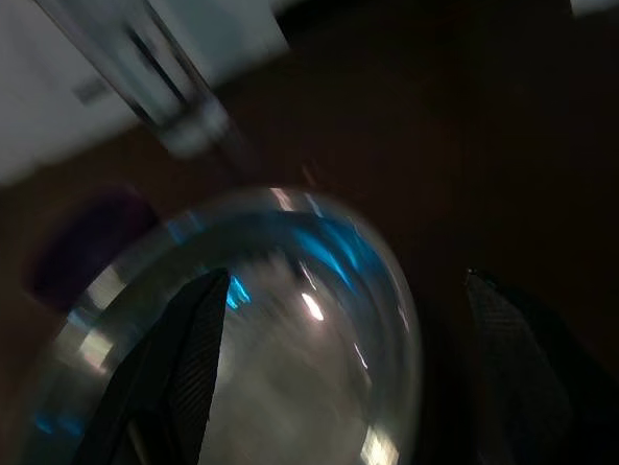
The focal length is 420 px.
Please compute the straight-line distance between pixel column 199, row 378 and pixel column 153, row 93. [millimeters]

That's roughly 341mm.

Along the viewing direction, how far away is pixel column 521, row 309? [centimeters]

The camera is 8.3cm from pixel column 521, row 309.

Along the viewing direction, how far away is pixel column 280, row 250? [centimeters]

23.3cm.

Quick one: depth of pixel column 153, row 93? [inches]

It's about 14.4in away.

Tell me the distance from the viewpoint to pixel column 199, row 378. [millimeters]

Roughly 82mm from the viewpoint.

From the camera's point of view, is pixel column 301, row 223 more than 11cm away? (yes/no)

yes

